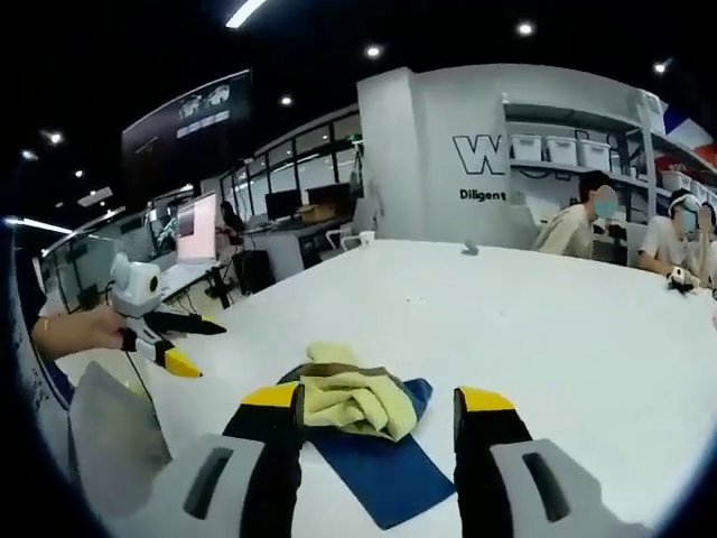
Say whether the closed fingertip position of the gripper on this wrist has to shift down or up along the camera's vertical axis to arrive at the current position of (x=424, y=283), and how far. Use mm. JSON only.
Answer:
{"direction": "up", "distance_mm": 47}

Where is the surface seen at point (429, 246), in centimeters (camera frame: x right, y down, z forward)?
(27.9, -16.1, 109.1)

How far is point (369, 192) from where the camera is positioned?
2.73m

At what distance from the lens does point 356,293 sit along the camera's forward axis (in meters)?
0.68

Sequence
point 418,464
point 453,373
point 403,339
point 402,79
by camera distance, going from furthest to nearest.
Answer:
point 402,79 > point 403,339 > point 453,373 > point 418,464

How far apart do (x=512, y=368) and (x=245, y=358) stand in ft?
1.67

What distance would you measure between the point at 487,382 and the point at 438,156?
254.2cm

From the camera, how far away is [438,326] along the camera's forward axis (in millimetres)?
480

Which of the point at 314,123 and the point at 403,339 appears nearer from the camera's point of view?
the point at 403,339

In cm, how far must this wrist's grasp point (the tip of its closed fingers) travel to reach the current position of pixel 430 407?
21.9

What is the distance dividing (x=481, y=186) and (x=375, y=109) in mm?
1544

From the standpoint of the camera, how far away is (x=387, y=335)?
0.47 meters

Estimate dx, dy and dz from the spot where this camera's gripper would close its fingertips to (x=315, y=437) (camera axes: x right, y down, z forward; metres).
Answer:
(-0.083, 0.149, 0.124)

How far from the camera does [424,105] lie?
2.12 meters

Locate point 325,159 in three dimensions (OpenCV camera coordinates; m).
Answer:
(-0.790, -2.104, 3.711)

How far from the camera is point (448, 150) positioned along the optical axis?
7.196ft

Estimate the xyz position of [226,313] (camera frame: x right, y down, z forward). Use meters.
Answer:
(-0.435, 0.100, 0.618)

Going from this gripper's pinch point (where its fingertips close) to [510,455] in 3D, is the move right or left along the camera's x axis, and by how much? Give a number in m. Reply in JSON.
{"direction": "right", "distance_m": 0.029}

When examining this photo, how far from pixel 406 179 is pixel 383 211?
46.7 centimetres

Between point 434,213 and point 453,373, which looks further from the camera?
point 434,213

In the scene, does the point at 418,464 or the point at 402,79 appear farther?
the point at 402,79

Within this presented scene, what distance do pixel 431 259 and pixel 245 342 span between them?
0.71 m

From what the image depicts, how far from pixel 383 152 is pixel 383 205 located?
0.64 meters

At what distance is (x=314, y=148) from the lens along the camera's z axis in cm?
372.0

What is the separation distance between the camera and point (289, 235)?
7.296 feet

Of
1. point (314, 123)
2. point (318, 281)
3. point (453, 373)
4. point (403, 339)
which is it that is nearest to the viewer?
point (453, 373)

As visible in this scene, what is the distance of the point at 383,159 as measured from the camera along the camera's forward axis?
2.51m
